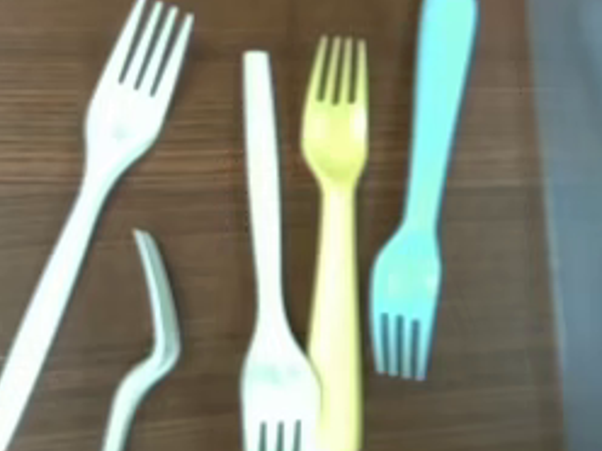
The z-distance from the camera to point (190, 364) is 28.1 cm.
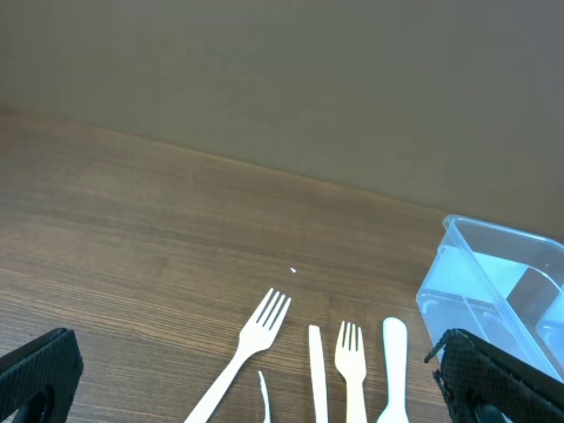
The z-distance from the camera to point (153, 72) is 55.1 cm.
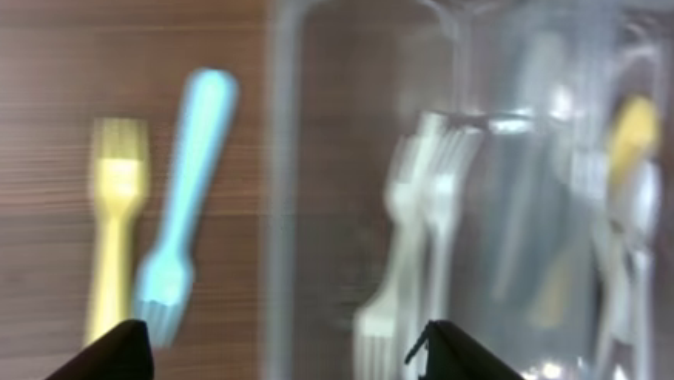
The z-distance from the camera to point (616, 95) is 33.5 cm.
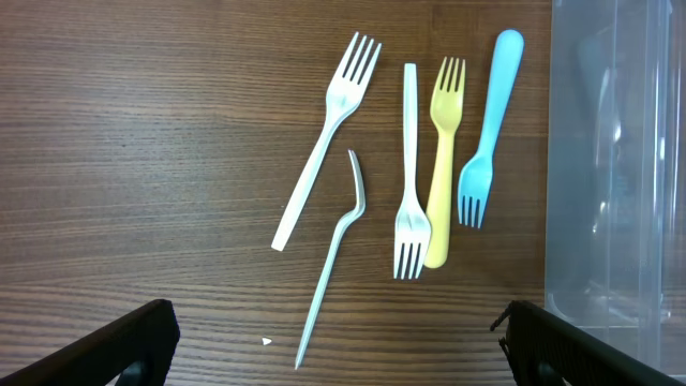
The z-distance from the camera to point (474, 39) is 27.5 cm.
